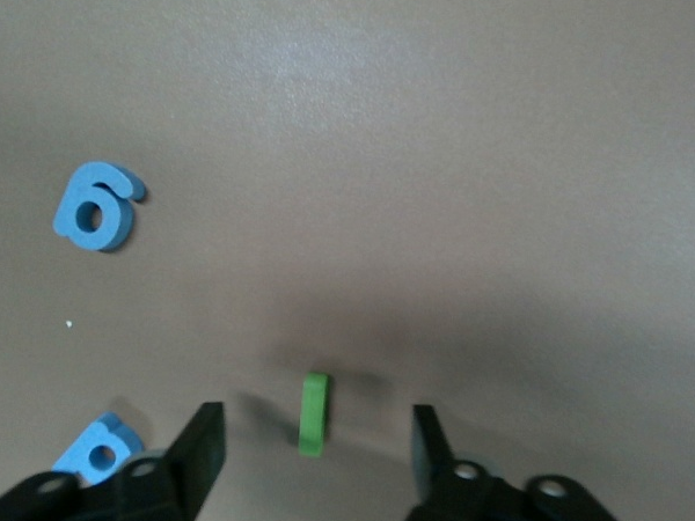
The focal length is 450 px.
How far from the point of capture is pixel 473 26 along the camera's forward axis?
0.498 ft

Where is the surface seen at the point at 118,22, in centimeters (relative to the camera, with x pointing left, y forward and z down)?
(8.3, 16.2, -8.6)

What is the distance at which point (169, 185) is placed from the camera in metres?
0.167

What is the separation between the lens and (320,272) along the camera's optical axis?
16.6cm

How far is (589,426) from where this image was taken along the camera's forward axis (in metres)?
0.164

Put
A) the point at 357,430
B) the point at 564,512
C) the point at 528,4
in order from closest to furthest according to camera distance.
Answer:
the point at 564,512
the point at 528,4
the point at 357,430

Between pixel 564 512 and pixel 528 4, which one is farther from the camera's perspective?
pixel 528 4

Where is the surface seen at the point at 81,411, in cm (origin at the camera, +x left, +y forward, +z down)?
(10.9, 18.2, 6.2)

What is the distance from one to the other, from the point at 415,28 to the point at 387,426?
0.476 ft

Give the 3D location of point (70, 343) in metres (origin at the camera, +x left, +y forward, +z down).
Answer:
(0.111, 0.179, 0.033)

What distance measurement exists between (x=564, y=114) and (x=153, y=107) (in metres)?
0.146

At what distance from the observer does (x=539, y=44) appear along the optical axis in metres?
0.150

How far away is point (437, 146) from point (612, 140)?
59 millimetres

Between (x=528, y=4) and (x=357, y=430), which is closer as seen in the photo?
(x=528, y=4)

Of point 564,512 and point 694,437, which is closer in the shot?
point 564,512

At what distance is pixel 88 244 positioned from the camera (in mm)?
163

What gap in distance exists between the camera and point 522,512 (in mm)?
103

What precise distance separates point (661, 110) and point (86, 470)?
0.821 feet

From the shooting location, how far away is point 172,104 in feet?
0.537

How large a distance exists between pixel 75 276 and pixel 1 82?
77 millimetres

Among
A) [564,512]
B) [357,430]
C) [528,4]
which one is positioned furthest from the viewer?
[357,430]

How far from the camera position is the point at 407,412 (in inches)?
6.68

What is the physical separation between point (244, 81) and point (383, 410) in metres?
0.132
